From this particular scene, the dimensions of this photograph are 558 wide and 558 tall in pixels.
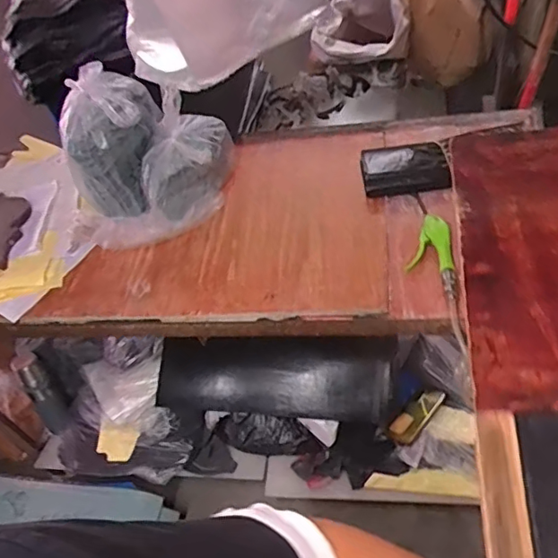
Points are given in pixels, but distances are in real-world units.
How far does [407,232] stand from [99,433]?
904 mm

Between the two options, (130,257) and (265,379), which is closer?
(130,257)

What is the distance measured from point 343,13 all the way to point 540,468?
6.447 feet

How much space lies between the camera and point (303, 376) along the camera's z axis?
52.86 inches

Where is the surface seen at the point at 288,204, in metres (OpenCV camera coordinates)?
(0.018, -0.143, 1.082)

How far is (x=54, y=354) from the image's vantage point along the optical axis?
147.7cm

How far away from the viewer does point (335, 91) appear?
200.8 cm

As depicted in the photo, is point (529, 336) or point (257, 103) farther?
point (257, 103)

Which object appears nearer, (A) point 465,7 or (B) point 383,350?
(B) point 383,350

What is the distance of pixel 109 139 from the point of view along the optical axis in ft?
3.276

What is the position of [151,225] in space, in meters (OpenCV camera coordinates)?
(-0.237, -0.099, 1.051)

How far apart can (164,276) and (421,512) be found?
30.97 inches

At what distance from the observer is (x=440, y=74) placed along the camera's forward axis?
2169mm

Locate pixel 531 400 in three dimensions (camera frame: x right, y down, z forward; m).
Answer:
(0.237, 0.114, 0.532)

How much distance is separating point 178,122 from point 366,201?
1.288 ft

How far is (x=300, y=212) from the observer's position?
106.0 centimetres

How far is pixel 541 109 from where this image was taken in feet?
6.559

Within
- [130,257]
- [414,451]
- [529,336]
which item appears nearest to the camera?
[529,336]

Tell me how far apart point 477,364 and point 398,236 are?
433 millimetres

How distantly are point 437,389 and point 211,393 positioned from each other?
531 mm

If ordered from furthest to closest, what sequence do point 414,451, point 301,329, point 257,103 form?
point 257,103 → point 414,451 → point 301,329

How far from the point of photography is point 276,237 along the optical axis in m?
1.035

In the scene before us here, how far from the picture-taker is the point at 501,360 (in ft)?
1.854
